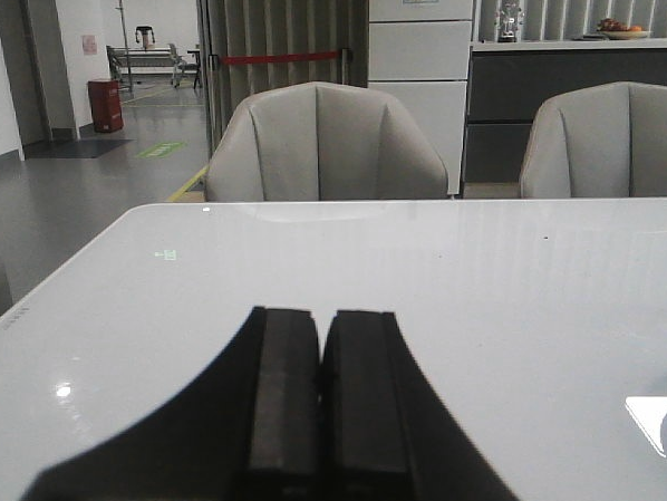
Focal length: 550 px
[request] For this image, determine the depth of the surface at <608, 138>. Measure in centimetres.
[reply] 105
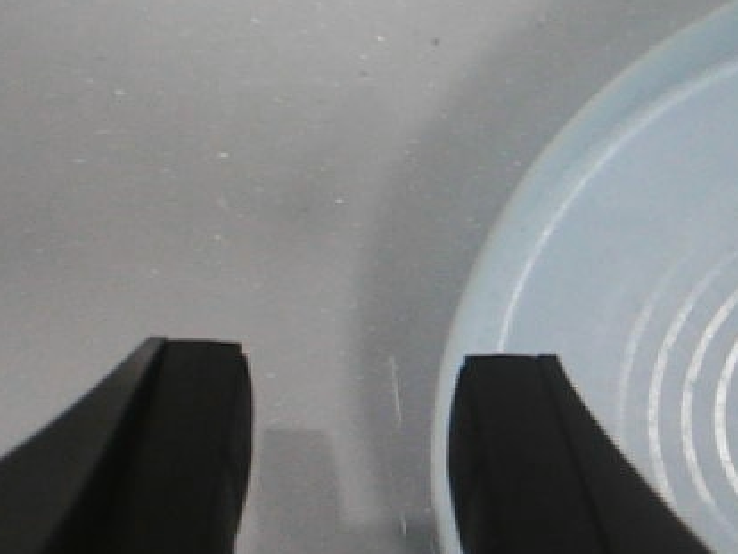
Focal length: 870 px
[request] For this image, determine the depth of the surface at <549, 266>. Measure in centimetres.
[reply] 19
